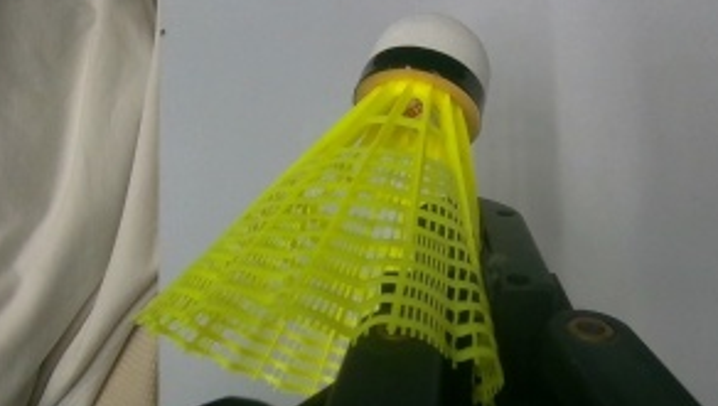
> Give the depth of point (45, 193) relative to the camera. Round it.
10 inches
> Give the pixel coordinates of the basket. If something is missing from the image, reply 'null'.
null
> the depth at point (50, 326)? Round it.
10 inches
> Where in the image do you see a shuttlecock, and how far from the camera (in inches)? If something is missing from the image, reply 'null'.
(382, 254), 3 inches
